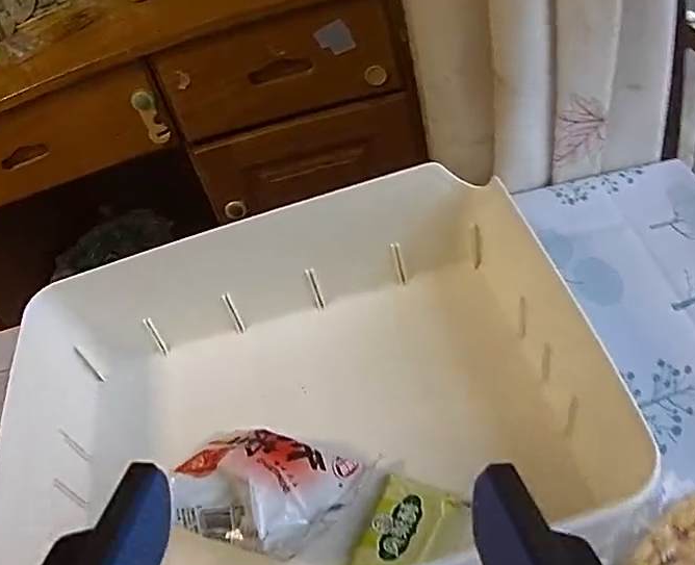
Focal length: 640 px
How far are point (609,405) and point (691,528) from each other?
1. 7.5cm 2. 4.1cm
1.
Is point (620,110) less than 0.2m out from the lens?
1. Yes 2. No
2.
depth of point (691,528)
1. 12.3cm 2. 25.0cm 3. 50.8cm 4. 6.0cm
2.
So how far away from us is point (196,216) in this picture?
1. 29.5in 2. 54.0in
2.
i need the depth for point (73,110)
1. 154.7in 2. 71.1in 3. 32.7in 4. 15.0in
3.
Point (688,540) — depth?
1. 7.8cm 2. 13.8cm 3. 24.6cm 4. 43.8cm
3.
